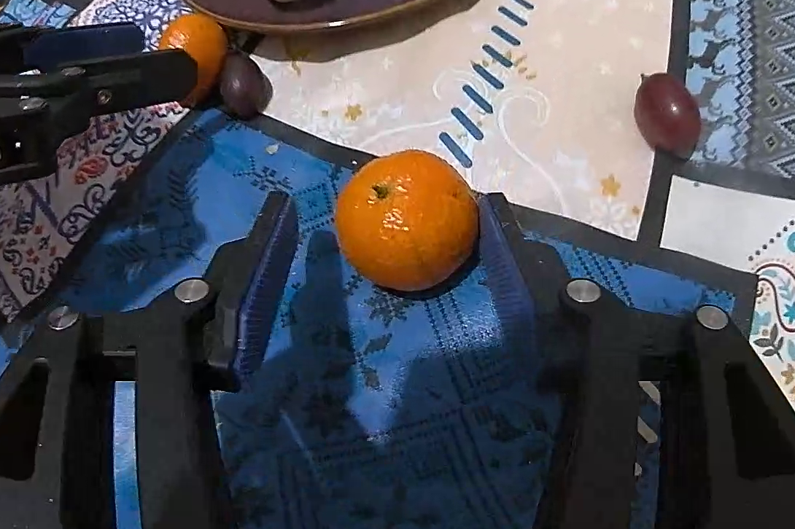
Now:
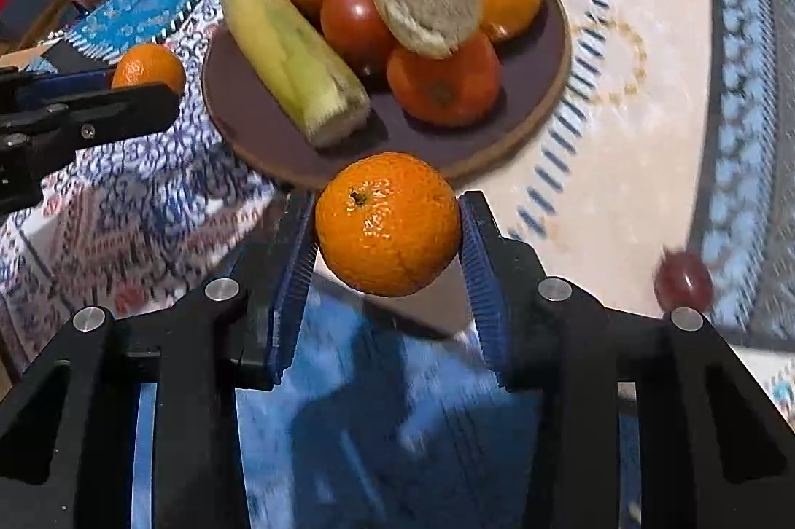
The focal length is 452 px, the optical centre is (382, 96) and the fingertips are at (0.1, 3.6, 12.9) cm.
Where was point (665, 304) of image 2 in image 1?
[649, 132]
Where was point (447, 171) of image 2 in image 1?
[404, 6]
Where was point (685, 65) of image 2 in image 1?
out of view
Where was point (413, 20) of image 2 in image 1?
out of view
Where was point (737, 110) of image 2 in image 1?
out of view
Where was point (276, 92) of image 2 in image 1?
out of view
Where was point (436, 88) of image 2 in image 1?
out of view
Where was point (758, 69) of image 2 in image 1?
out of view
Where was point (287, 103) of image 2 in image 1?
out of view
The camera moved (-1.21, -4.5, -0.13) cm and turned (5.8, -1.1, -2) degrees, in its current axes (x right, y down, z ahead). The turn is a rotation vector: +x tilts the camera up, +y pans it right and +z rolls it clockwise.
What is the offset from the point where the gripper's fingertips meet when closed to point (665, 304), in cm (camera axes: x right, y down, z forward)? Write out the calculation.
Same point in image 1: (649, 132)
Lens distortion: too large to triangulate
Depth ≈ 12.1 cm
Right of the camera ≈ 9.7 cm
Down from the camera ≈ 7.1 cm
Offset = (right, down, depth) - fingertips = (9.7, 7.1, 12.1) - (0.1, 3.6, 12.9) = (9.6, 3.5, -0.8) cm
Between the fingers? no
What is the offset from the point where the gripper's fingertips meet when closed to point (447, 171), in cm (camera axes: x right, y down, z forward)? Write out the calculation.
Same point in image 1: (404, 6)
Lens distortion: small
Without the rotation = (404, 6) rotated by (-5.8, 1.1, 2) degrees = (415, 54)
Shift in y = 54 - 171 = -117 px
Pixels from centre = 54 - 96 = -42 px
Depth = (focal length * move down - pixels from centre * move ahead) / shift = (452 * (-4.5) - (-42) * (-0.13)) / (-117) = (-2034 - 5.46) / (-117) = -2039.46 / (-117) = 17.4 cm
Right of the camera = (x - centre x) * depth / focal length = (447 - 382) * 17.4 / 452 = 2.5 cm
Down from the camera = (y - centre y) * depth / focal length = (171 - 96) * 17.4 / 452 = 2.9 cm
Offset = (right, down, depth) - fingertips = (2.5, 2.9, 17.4) - (0.1, 3.6, 12.9) = (2.4, -0.7, 4.5) cm
Between the fingers? no
